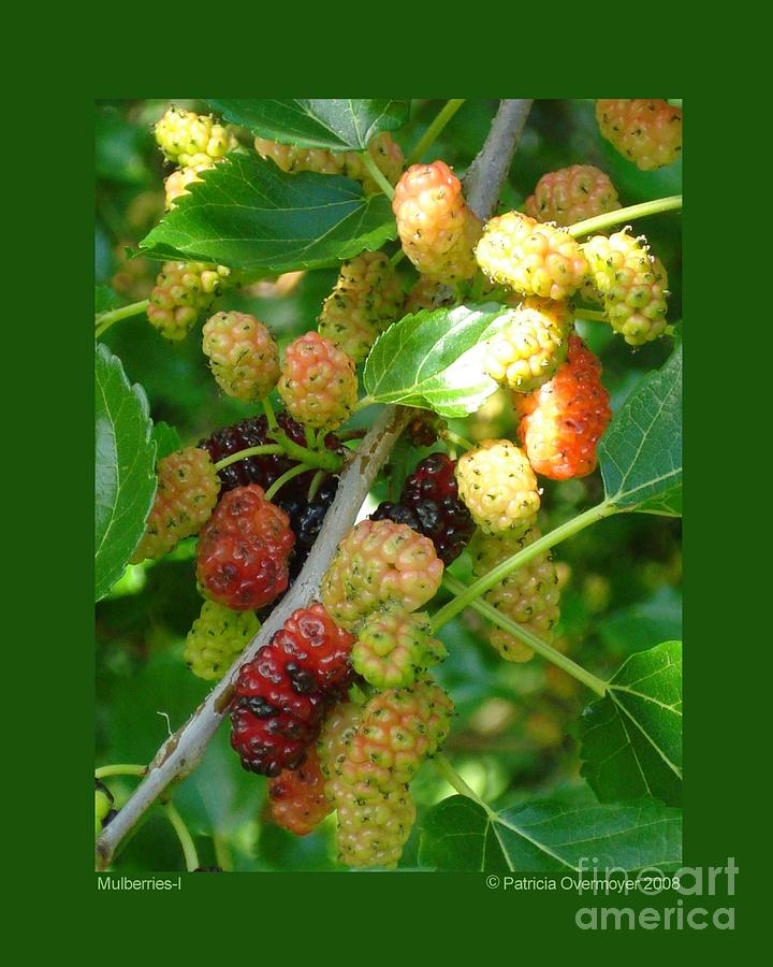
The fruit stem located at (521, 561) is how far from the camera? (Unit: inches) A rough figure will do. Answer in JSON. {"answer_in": 11}
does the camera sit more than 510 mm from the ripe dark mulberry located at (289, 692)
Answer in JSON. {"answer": false}
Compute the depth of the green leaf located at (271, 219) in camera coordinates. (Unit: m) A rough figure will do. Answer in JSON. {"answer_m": 0.30}
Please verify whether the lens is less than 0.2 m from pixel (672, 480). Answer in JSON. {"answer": false}
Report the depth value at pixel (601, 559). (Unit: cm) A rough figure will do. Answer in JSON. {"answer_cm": 37}
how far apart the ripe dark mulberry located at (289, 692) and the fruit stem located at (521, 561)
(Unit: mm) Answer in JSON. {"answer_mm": 37}
